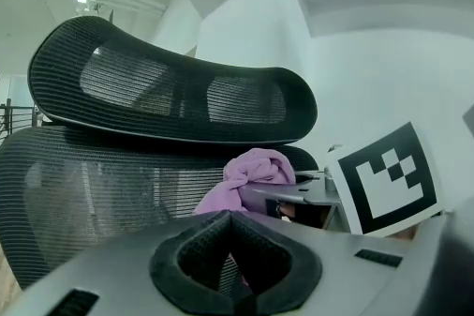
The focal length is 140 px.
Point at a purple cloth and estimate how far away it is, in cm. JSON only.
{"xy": [259, 165], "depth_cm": 17.2}
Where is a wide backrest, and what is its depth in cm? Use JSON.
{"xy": [120, 77], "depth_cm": 11.9}
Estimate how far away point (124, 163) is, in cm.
14.2
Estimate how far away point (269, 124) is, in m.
0.206
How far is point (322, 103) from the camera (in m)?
0.358
